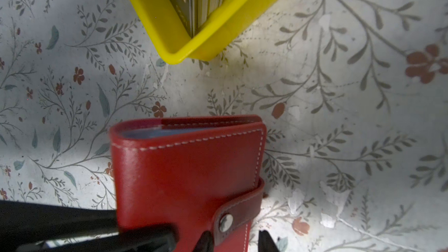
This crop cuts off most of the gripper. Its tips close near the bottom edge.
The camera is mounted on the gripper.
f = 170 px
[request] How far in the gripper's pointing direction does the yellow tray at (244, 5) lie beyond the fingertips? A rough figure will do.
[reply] 4 centimeters forward.
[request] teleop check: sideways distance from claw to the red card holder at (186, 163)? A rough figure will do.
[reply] 2 centimeters to the left or so.
